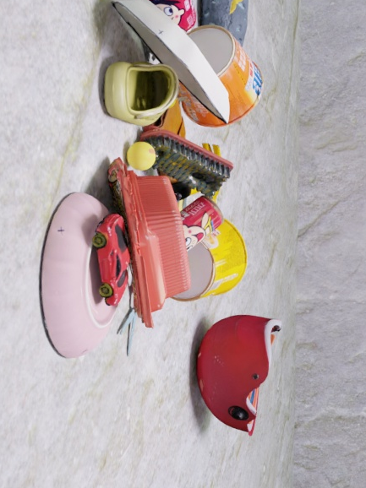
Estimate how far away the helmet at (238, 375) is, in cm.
148.7
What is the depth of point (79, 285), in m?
0.882
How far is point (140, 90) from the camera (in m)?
1.016
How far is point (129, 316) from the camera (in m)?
1.102
